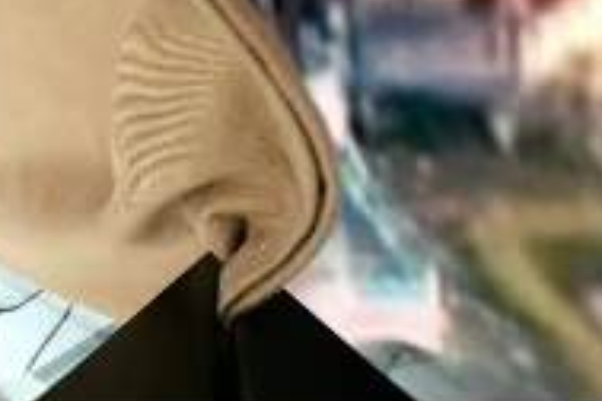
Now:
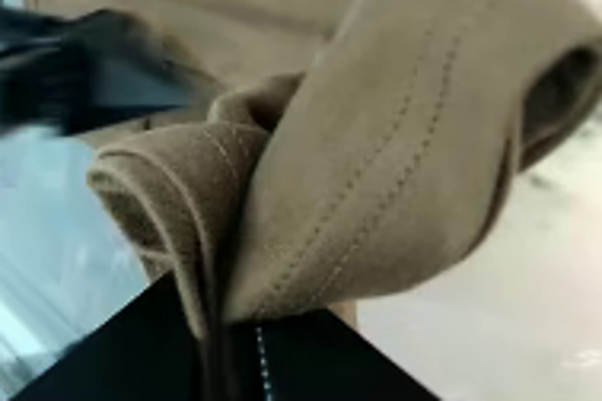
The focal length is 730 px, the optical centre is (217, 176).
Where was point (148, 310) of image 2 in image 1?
on the gripper
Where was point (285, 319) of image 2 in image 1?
on the gripper
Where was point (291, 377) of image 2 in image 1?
on the gripper
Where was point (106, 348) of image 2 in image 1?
on the gripper
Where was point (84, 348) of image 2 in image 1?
on the gripper
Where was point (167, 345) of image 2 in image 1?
on the gripper
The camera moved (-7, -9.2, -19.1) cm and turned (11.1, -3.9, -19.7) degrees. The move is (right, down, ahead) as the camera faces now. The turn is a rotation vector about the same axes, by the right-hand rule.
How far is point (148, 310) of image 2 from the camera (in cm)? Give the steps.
Same point in image 1: it moves with the camera, so can't triangulate
Depth ≈ 13.0 cm
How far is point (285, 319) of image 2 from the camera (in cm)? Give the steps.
Same point in image 1: it moves with the camera, so can't triangulate
Depth ≈ 12.6 cm
